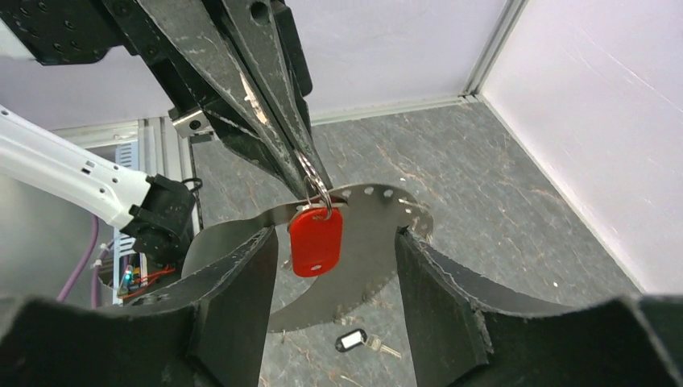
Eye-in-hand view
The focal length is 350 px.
Suppose a leash fixed at the camera lets a toy go as far as the silver key located at (373,343) at most. Could the toy get to the red tag located at (314,231)?

yes

Were the photo printed and hung upside down on a wall, which of the silver key located at (373,343) or the red tag located at (314,231) would be seen nearer the ceiling?

the silver key

If fog creeps into the image from the bottom edge, which of the silver key located at (373,343) or the red tag located at (314,231) is swallowed first?

the silver key

